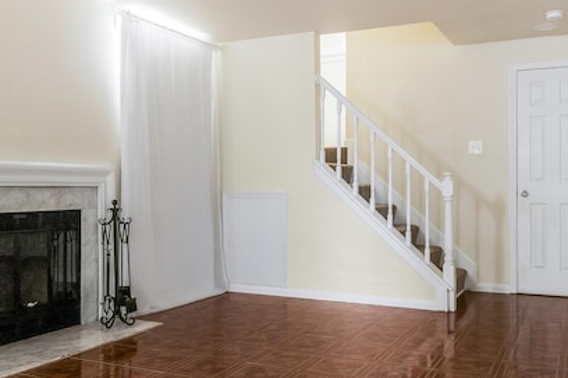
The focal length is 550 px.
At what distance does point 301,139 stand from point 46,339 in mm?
2682

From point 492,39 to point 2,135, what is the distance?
4172 millimetres

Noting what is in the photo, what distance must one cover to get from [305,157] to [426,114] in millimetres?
1380

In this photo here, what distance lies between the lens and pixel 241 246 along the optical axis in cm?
540

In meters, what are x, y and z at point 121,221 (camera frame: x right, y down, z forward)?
(-1.21, 0.25, 4.18)

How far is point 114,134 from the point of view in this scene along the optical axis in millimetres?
4347

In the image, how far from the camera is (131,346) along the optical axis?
11.6 ft

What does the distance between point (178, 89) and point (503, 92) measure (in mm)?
3035

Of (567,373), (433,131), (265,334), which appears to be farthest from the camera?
(433,131)

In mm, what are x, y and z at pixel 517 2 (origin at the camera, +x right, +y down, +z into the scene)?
(1745, -1399, 4018)

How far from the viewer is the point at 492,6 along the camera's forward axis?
162 inches

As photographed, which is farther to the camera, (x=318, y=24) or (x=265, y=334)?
(x=318, y=24)

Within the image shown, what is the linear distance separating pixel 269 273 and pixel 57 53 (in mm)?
2630

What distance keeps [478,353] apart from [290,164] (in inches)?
101

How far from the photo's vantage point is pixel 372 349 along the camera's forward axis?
3.35m

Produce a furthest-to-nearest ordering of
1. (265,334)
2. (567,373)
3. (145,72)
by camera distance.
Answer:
(145,72)
(265,334)
(567,373)

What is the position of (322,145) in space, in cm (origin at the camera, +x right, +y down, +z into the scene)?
(36, -41, 511)

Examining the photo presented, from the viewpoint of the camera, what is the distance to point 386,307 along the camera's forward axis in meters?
4.56

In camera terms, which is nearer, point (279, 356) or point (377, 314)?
point (279, 356)

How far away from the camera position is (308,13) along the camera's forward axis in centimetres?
443

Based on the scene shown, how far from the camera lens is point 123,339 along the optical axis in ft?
12.2

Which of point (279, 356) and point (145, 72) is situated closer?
point (279, 356)

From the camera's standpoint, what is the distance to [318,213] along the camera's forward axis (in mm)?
5027
